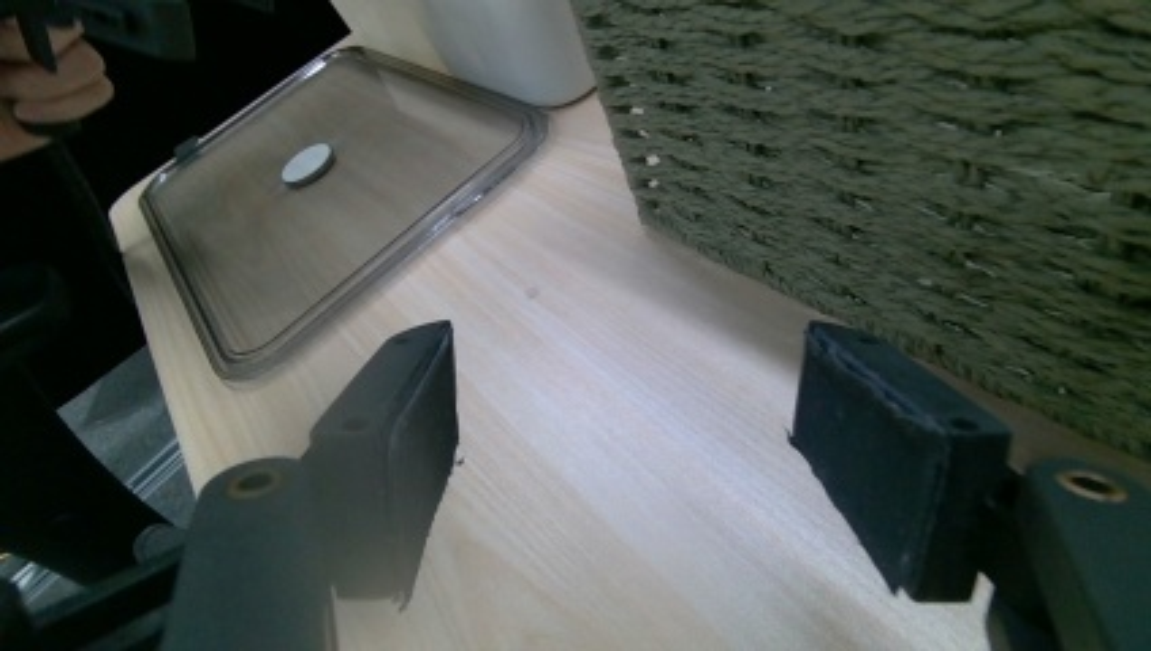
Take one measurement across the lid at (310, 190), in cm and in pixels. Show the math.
Real size ≈ 20.6 cm
Endpoints: (180, 294), (452, 79)
Size in the image = sqrt((452 - 180)^2 + (294 - 79)^2) = 347 px
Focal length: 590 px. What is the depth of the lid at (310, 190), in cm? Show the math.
Depth = focal length * real size / size in the image = 590 * 20.6 / 347 = 35.0 cm
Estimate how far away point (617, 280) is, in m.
0.226
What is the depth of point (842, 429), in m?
0.085
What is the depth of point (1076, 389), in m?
0.133
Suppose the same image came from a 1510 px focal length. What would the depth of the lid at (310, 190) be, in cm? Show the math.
Depth = focal length * real size / size in the image = 1510 * 20.6 / 347 = 89.6 cm
